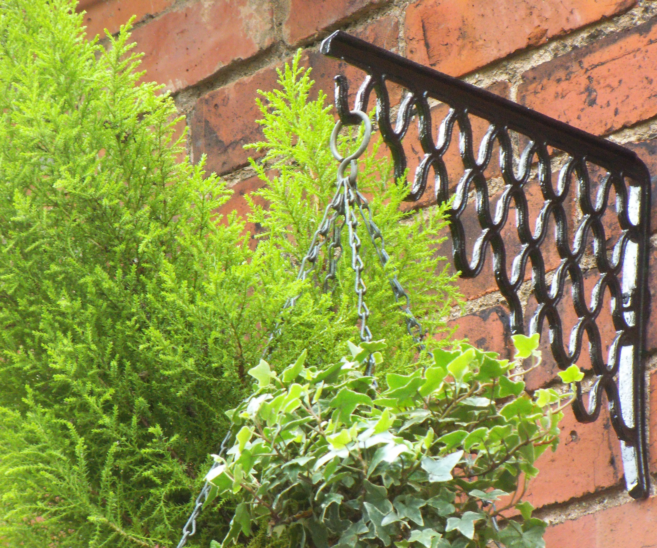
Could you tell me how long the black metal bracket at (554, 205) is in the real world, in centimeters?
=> 37
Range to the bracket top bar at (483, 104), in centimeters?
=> 66
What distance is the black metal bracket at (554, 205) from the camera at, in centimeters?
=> 71
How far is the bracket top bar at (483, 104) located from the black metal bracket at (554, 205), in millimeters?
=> 91
